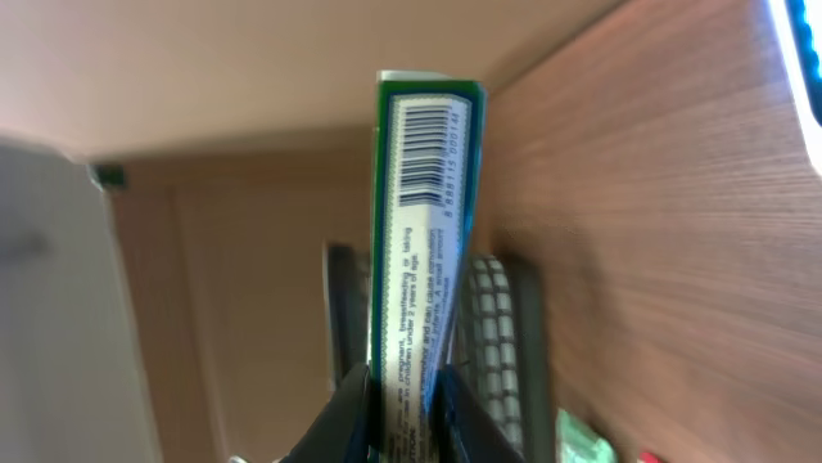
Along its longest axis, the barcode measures 1.8 centimetres.
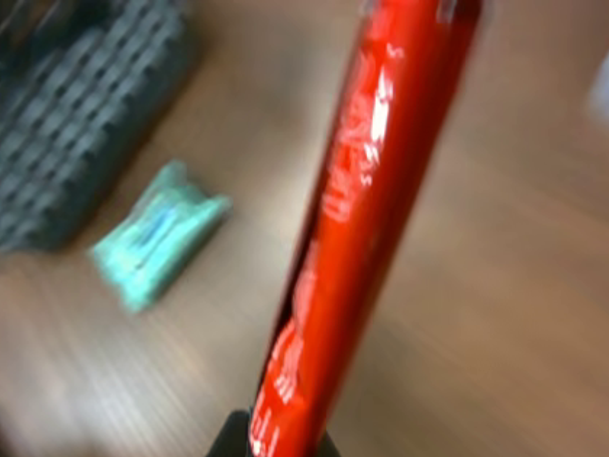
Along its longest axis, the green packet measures 12.5 centimetres.
